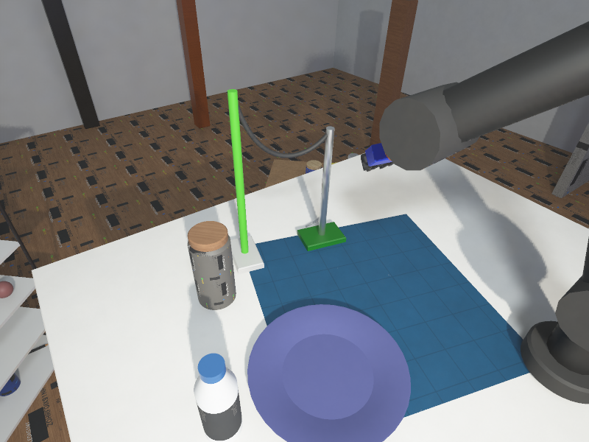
From where the picture was taken, the jar at (212, 264) is about 59 cm away.
A straight line from the bottle at (218, 399) to the plate at (328, 376) would be 20 cm long.
Measured point to point, pixel (308, 238) and the jar at (212, 264) are 26 cm apart.
The distance between the camera and the plate at (328, 376) comes out to 57 cm.
Pixel (545, 325) has a depth from the camera of 61 cm.
When pixel (338, 230) and the bottle at (218, 399) are compared by camera distance, the farther is pixel (338, 230).
The vector from pixel (223, 395) to pixel (256, 353) has a length of 15 cm.
